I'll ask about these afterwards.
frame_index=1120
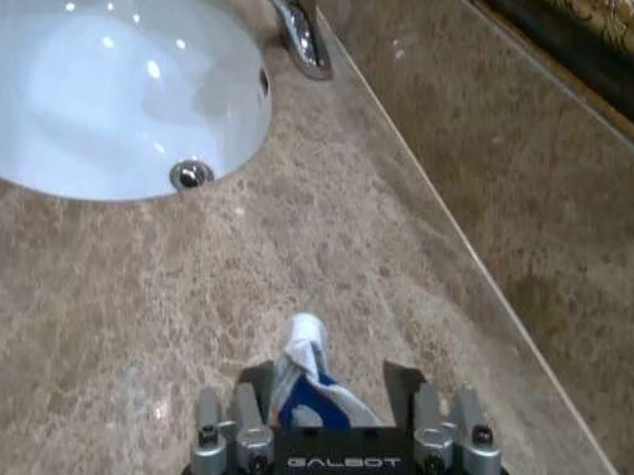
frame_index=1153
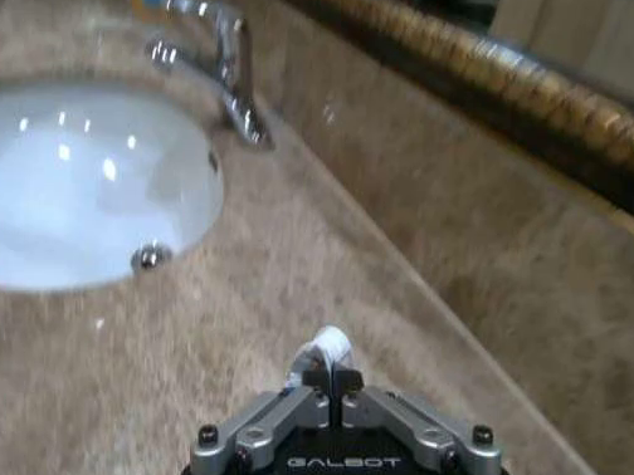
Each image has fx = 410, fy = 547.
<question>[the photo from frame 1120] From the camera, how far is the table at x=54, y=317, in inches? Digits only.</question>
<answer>9.3</answer>
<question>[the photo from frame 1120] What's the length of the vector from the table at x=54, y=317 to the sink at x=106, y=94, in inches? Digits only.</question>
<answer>14.7</answer>
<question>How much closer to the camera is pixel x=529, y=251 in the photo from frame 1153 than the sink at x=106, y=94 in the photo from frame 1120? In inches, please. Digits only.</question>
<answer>8.8</answer>
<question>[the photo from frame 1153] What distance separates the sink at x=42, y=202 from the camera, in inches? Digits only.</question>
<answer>21.4</answer>
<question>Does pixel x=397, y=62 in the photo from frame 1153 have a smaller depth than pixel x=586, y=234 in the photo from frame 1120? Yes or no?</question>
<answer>No.</answer>
